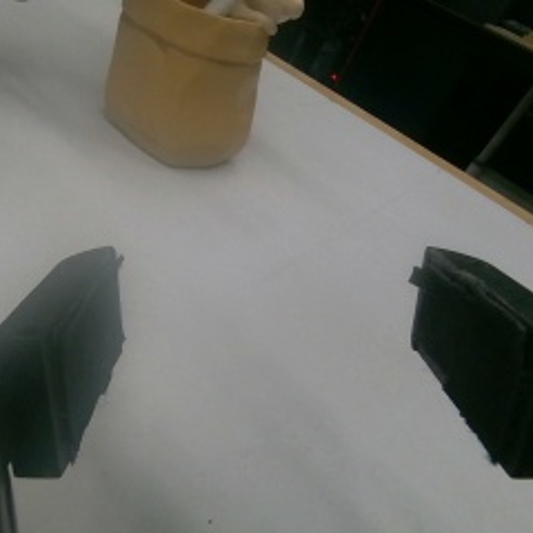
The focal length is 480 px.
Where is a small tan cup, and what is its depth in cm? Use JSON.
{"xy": [183, 74], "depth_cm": 22.9}
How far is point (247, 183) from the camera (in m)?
0.272
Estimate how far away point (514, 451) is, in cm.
7.6
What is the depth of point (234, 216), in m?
0.243
